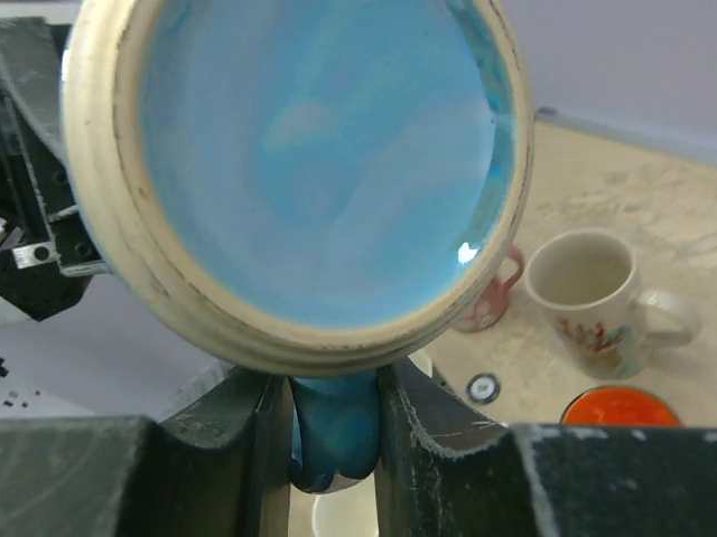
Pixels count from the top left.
How far would I have to move to get from the spot at pixel x=508, y=399 to the blue handle at x=334, y=436 in a straight line?
(a) 482 mm
(b) 275 mm
a
Okay, the spot at pixel x=29, y=370 versus the blue handle at x=334, y=436: which one's closer to the camera?
(a) the spot at pixel x=29, y=370
(b) the blue handle at x=334, y=436
b
Which is nearer in depth, the spot at pixel x=523, y=41 or the spot at pixel x=317, y=168?
(a) the spot at pixel x=523, y=41
(b) the spot at pixel x=317, y=168
b
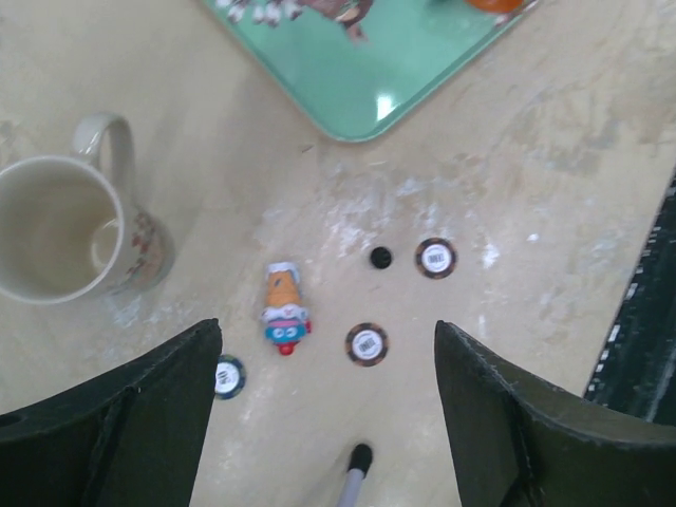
How far would I have to move to get from the black knob at x=380, y=259 to the upright cream mug at x=55, y=227 in a straight line?
(a) 154 mm
(b) 444 mm
(c) 261 mm
(d) 90 mm
c
Okay, the upright cream mug at x=55, y=227 versus the spot at pixel x=81, y=114: which one's closer to the camera?
(a) the upright cream mug at x=55, y=227
(b) the spot at pixel x=81, y=114
a
Which is nearer in depth, the spot at pixel x=527, y=439 or the black knob at x=380, y=259?
(a) the spot at pixel x=527, y=439
(b) the black knob at x=380, y=259
a
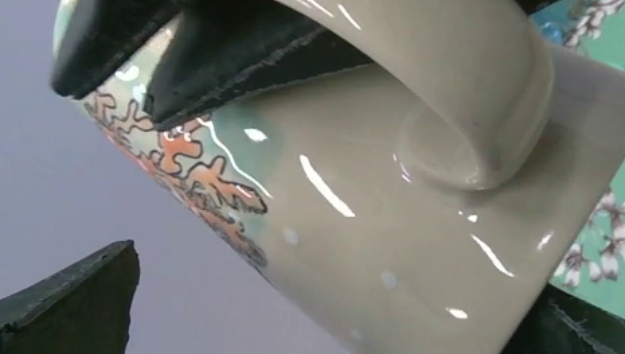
How far would I have to move to get from the smooth tan handle at x=426, y=11 to the mug at x=358, y=225 in a straight line?
(a) 91 mm
(b) 21 mm
(c) 10 mm
(d) 44 mm
d
Okay, the smooth tan handle at x=426, y=11 versus the spot at pixel x=497, y=242: which one's closer to the camera?
(a) the smooth tan handle at x=426, y=11
(b) the spot at pixel x=497, y=242
a
Which is nearer in depth, the spot at pixel x=160, y=147 or the mug at x=358, y=225?
(a) the spot at pixel x=160, y=147
(b) the mug at x=358, y=225
b
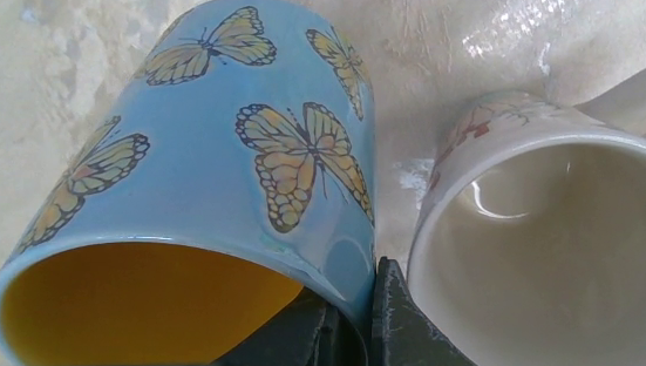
How far would I have to move to get from the spot at pixel x=303, y=303 to the light blue mug at x=201, y=178 in a straight line?
(a) 32 mm
(b) 52 mm
a
Okay, the spot at pixel x=303, y=303 versus the spot at pixel x=189, y=314: which one's closer to the camera?
(a) the spot at pixel x=303, y=303
(b) the spot at pixel x=189, y=314
a
Which is nearer in depth, the spot at pixel x=580, y=42 or the light blue mug at x=201, y=178?
(a) the light blue mug at x=201, y=178
(b) the spot at pixel x=580, y=42
a
